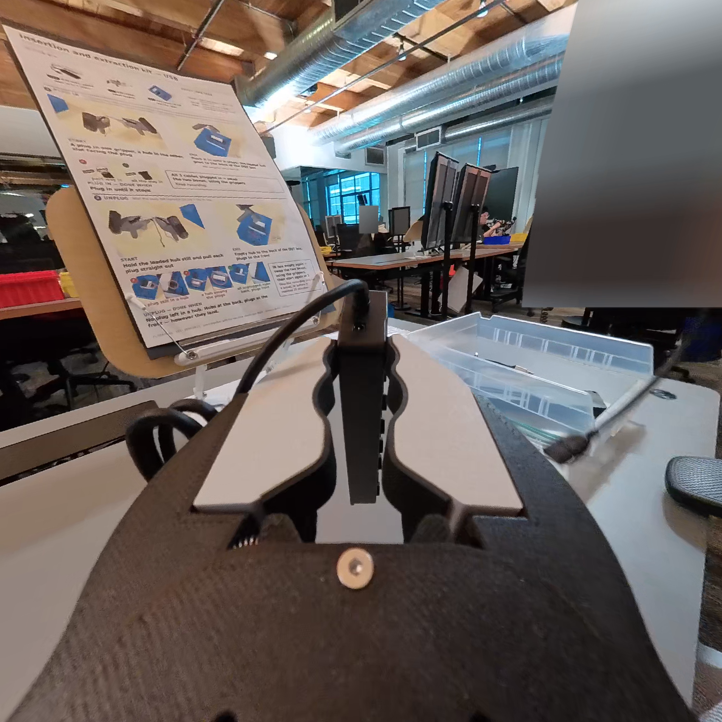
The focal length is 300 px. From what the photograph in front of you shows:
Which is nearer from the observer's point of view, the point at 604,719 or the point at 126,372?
the point at 604,719

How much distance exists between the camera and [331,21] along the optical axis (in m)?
2.750

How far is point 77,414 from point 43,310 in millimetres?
1078

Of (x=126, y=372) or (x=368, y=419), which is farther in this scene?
(x=126, y=372)

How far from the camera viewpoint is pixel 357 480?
0.170 meters

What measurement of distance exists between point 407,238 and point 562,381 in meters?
2.480

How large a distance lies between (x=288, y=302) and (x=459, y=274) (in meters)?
3.217

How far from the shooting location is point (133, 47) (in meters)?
3.830

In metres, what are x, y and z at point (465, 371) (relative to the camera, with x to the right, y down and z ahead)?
(0.154, 0.014, 0.448)

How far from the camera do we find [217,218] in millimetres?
432

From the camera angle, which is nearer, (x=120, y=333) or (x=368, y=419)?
(x=368, y=419)

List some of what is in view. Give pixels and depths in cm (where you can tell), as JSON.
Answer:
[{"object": "wooden stand", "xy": [92, 289], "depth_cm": 33.7}, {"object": "clear plastic bin", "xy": [548, 363]}, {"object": "pale grey table", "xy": [76, 528], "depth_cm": 31.7}]

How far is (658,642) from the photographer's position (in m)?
0.210

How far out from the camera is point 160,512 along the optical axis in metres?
0.062

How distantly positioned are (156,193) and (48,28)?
5.604 meters

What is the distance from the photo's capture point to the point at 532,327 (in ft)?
1.818

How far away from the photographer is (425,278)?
3.369 metres

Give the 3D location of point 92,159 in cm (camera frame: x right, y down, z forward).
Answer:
(-31.8, -23.9, 36.2)
